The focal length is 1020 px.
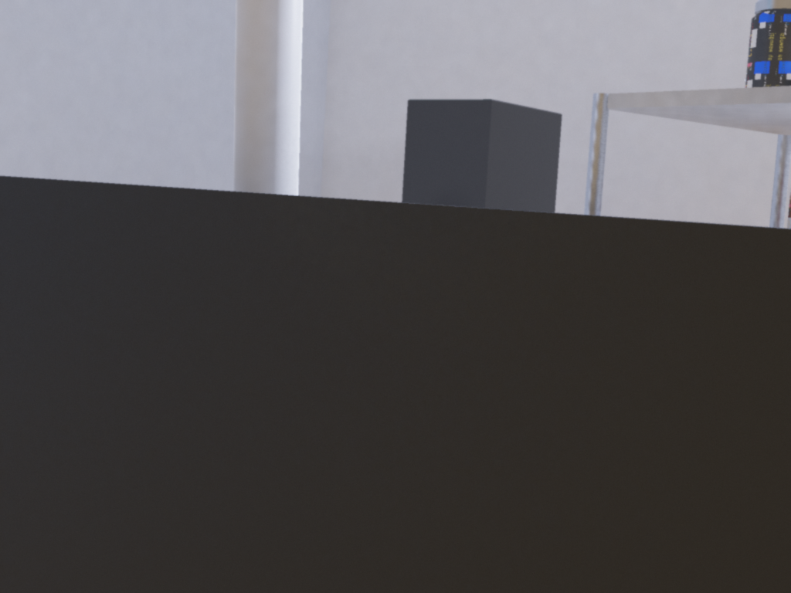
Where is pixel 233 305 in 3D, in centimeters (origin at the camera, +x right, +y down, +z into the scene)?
(-13.5, 0.7, 85.5)

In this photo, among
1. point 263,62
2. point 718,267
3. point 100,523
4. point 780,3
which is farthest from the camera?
point 780,3

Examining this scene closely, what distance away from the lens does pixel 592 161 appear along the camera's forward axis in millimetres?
1217

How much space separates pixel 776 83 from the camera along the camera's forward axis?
1.175 meters

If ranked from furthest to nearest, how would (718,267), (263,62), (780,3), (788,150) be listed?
(788,150)
(780,3)
(263,62)
(718,267)

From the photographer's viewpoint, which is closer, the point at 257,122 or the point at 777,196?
the point at 257,122

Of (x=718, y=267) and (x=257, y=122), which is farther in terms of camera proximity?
(x=257, y=122)

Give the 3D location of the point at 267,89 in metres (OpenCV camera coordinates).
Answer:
(-0.130, -0.211, 1.039)

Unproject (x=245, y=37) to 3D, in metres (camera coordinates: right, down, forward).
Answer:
(-0.153, -0.263, 1.038)

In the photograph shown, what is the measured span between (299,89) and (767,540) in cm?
66.7

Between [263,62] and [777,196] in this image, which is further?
[777,196]

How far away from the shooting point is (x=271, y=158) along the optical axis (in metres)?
1.050

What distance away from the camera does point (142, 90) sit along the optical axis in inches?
160.25

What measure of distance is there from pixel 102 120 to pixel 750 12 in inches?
107.49

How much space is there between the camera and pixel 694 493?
2.083 feet

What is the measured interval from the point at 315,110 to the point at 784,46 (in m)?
4.221

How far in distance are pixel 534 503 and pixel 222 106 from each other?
4.065 metres

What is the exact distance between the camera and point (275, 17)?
3.378 feet

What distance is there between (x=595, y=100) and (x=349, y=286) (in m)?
0.554

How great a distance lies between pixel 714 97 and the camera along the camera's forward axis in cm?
109.9

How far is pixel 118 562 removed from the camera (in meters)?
0.960

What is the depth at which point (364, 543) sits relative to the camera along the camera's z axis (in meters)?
0.788

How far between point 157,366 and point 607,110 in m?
0.620
